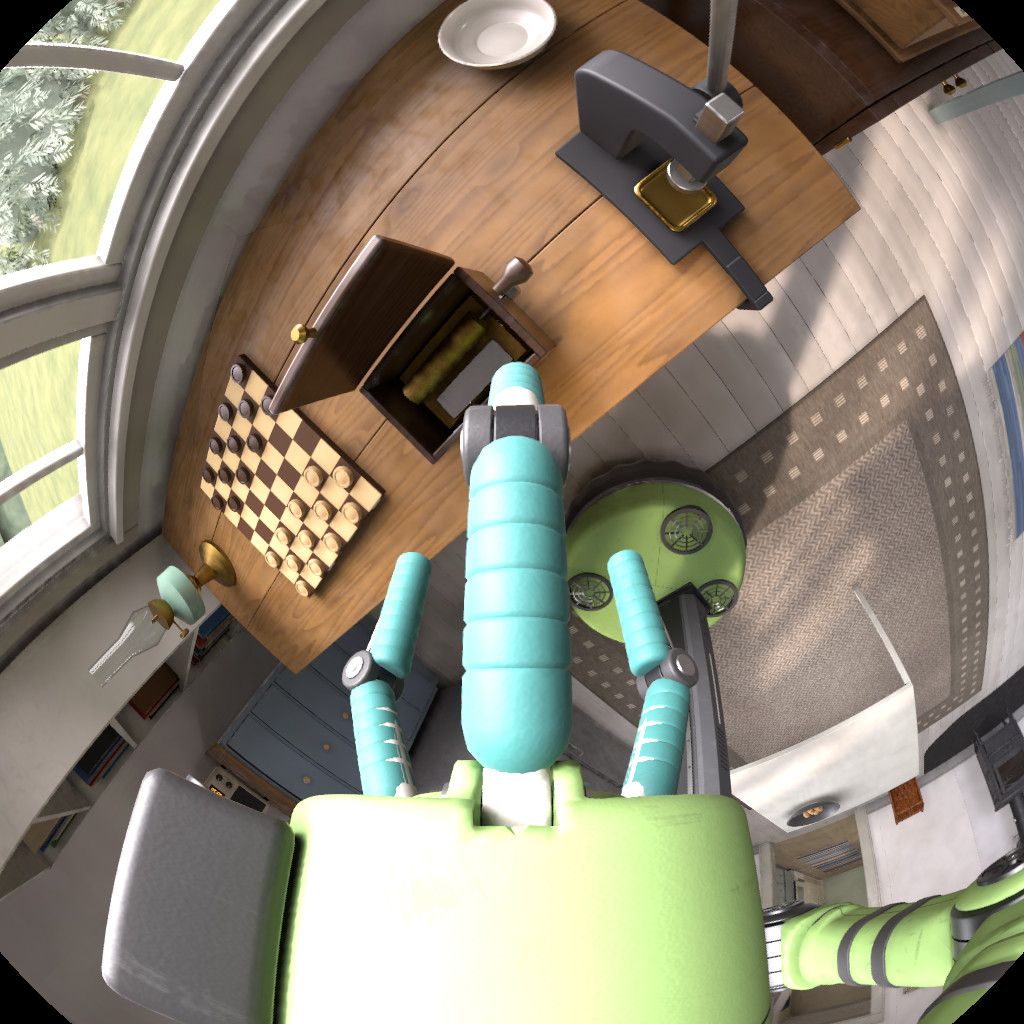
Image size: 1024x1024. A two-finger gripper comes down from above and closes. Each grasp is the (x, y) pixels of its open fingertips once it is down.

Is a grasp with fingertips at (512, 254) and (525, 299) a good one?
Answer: Yes

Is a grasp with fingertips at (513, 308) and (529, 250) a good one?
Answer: Yes

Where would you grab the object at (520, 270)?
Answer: [[512, 243], [518, 313]]

